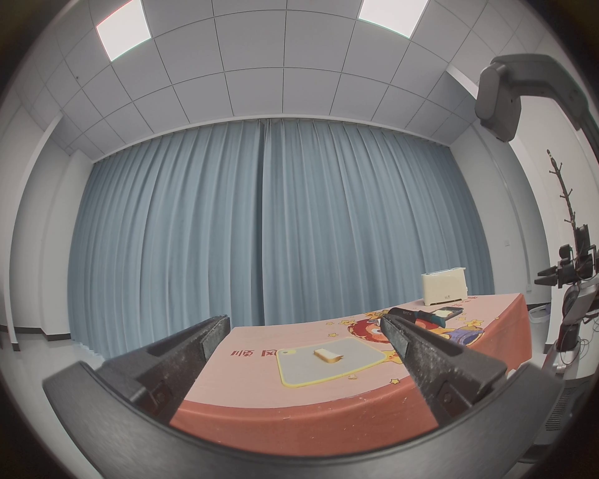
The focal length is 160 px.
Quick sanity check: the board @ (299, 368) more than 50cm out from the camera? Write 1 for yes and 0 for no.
0

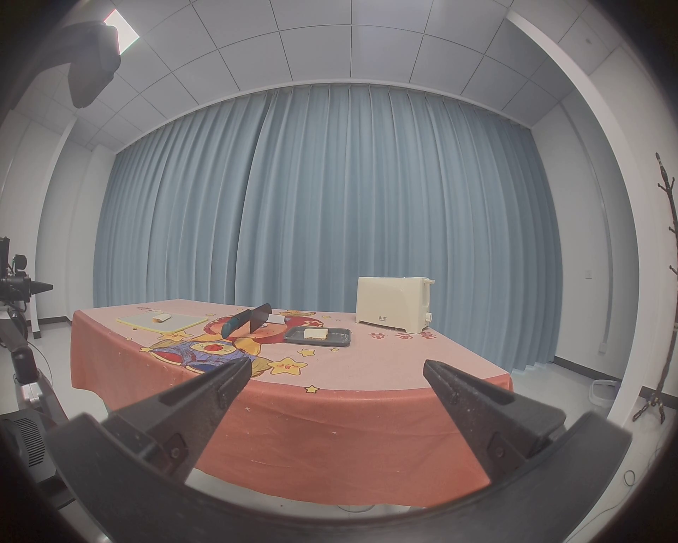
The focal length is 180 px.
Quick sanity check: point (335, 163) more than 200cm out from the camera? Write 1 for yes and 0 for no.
0

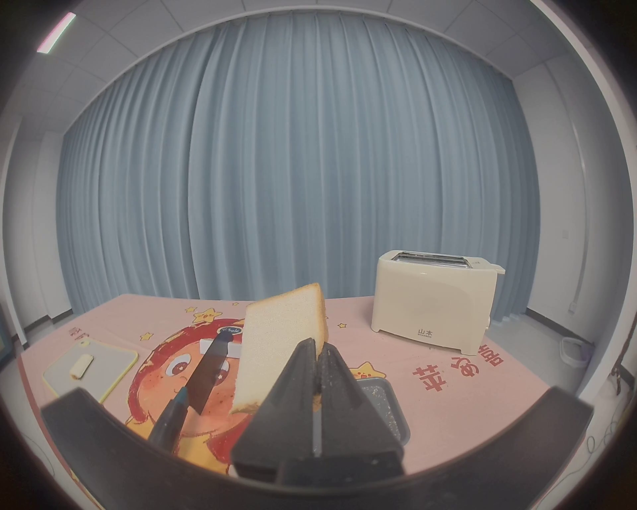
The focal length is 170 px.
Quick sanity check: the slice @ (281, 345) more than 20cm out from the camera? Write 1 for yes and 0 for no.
0

